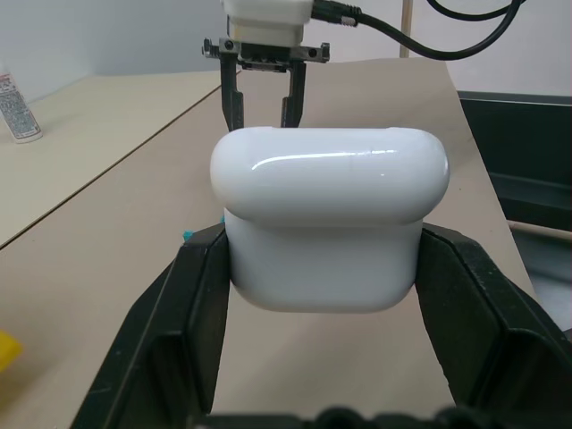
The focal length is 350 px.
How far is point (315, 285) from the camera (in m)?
0.088
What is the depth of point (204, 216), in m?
0.279
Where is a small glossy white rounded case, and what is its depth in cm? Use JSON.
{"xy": [326, 206], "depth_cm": 7.2}
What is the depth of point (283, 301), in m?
0.090
